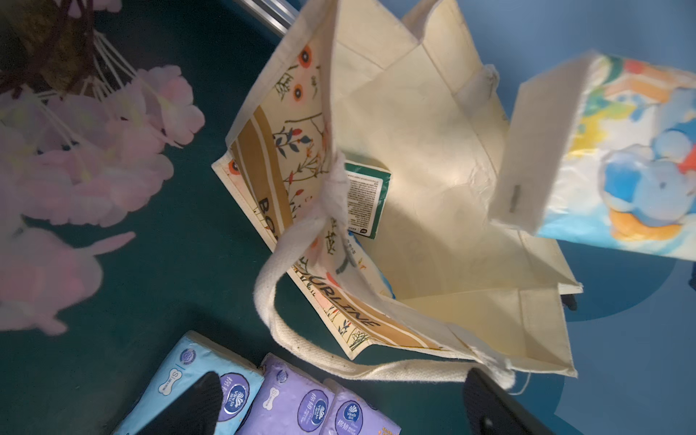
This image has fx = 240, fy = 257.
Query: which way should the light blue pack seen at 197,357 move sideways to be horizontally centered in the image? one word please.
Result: Right
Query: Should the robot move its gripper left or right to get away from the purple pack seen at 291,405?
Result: Right
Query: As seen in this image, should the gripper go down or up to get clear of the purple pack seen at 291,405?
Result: Up
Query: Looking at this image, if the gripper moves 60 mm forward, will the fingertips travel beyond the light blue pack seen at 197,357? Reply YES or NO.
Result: NO
